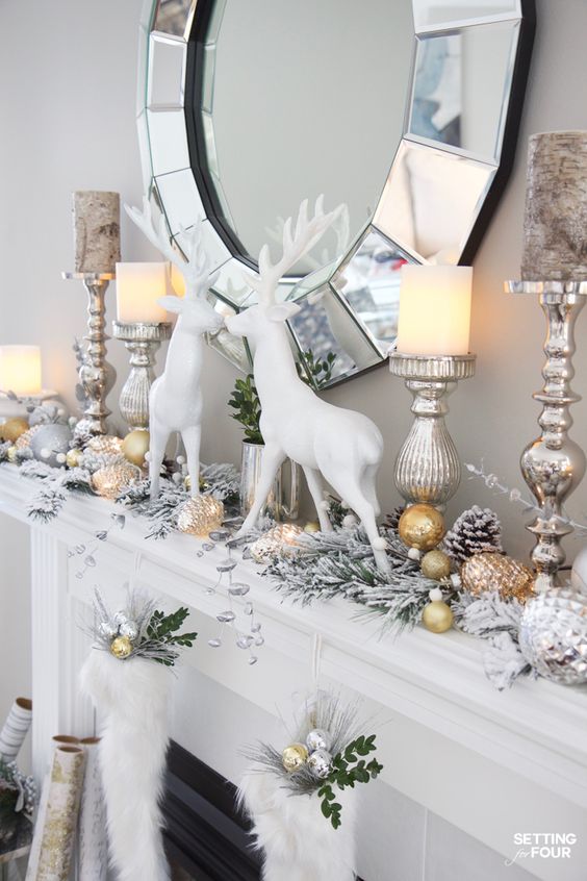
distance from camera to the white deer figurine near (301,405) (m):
1.4
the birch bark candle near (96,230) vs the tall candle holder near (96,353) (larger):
tall candle holder
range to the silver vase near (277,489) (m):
1.6
